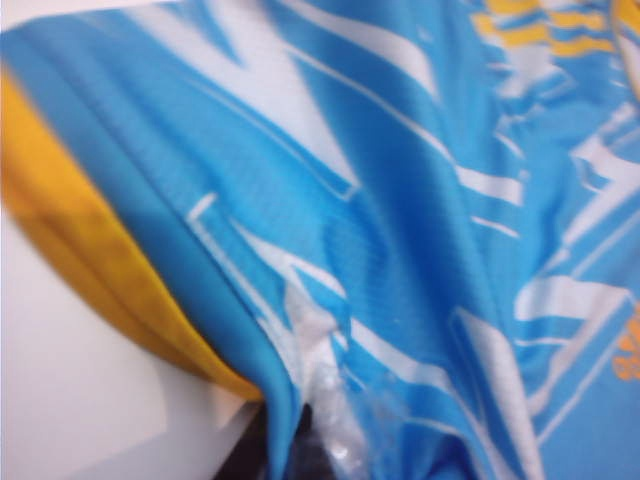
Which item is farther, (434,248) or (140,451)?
(434,248)

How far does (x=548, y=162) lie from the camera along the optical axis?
19.8 centimetres

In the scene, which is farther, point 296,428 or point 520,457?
point 520,457

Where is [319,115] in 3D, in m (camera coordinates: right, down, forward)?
(-0.003, -0.043, 0.155)

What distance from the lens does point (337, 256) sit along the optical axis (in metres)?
0.138

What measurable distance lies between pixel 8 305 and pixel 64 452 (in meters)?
0.032

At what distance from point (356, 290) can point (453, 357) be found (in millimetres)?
36

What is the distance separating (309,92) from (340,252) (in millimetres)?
58

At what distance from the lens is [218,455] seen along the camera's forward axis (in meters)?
0.105

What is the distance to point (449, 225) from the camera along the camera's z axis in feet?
0.473

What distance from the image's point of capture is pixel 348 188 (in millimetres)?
150

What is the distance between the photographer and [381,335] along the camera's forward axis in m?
0.134

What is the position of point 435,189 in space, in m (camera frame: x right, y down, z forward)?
(0.035, -0.017, 0.147)

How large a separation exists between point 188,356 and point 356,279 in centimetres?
5.4

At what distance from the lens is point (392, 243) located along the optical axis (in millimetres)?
146

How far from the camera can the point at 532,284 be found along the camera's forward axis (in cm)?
17.0
